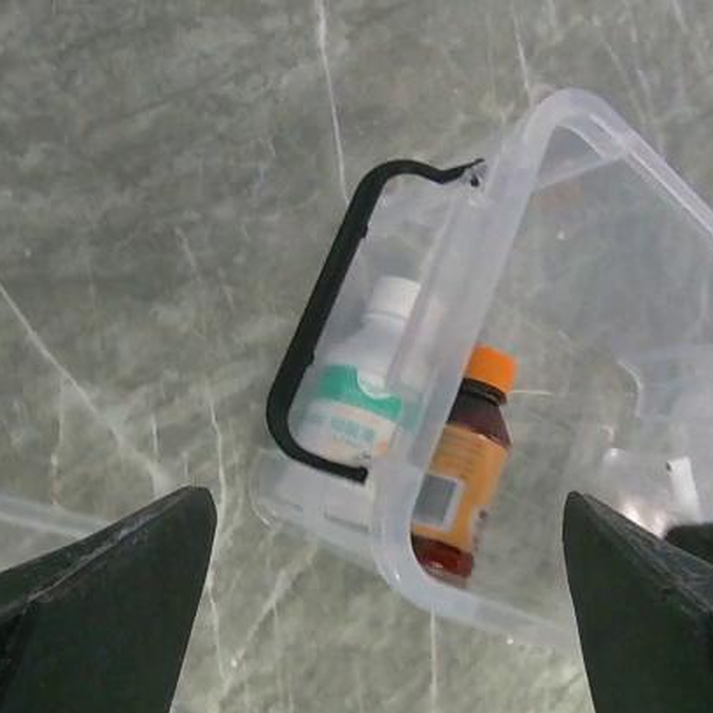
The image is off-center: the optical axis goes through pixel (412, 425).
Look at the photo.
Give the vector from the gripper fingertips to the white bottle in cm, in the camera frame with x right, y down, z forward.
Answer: (-2.4, -2.1, 10.8)
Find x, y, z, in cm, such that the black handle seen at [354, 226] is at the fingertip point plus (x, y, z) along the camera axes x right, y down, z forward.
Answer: (-2.6, -10.3, 14.2)
